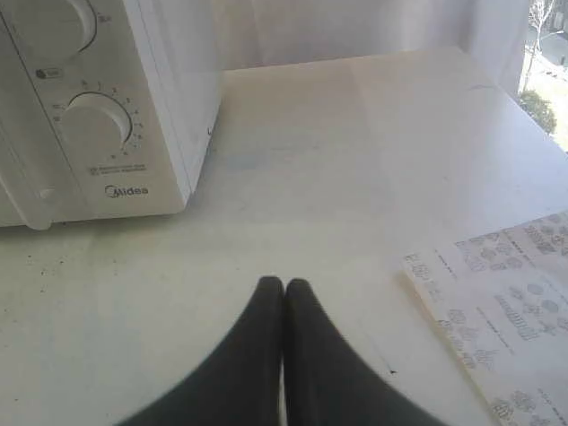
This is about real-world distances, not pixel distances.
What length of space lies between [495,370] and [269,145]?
0.342 meters

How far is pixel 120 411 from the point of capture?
285 millimetres

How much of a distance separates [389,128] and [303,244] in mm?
219

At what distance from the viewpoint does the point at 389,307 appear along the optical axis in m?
0.323

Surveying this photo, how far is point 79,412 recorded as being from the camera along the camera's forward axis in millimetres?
287

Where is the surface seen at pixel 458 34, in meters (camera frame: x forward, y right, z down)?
(0.758, 0.300, -0.308)

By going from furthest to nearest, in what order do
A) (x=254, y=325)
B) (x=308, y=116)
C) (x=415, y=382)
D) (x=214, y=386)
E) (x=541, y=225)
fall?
(x=308, y=116)
(x=541, y=225)
(x=415, y=382)
(x=254, y=325)
(x=214, y=386)

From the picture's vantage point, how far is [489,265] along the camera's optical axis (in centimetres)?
33.0

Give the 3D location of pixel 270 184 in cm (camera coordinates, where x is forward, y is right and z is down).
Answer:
(46.3, -1.4, -3.0)

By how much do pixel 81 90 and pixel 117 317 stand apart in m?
0.172

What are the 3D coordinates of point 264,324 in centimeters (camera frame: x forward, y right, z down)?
(9.1, -0.4, 2.3)

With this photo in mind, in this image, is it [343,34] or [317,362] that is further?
[343,34]

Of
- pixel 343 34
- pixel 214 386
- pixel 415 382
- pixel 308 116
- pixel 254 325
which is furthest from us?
pixel 343 34

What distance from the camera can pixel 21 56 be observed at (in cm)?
30.4

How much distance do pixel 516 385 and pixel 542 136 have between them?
0.311 meters

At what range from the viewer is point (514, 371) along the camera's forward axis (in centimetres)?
26.7

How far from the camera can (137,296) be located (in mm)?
359

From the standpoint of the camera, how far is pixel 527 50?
0.673m

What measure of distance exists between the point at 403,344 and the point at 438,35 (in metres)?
0.635

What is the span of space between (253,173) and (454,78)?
12.98 inches

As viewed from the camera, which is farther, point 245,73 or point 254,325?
point 245,73

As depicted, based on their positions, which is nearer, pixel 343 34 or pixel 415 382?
pixel 415 382

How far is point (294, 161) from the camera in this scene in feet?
1.613
